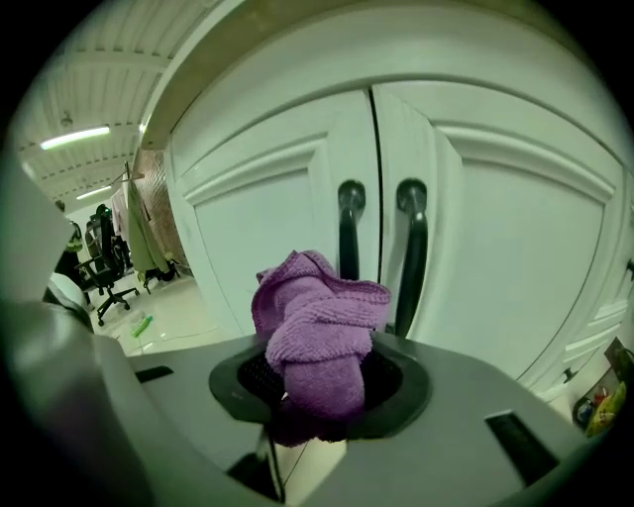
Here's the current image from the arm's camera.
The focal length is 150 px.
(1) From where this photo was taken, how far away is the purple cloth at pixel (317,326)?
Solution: Approx. 60 mm
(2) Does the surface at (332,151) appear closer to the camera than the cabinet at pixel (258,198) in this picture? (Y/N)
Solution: Y
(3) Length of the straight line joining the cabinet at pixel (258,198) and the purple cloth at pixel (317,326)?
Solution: Approx. 118 mm
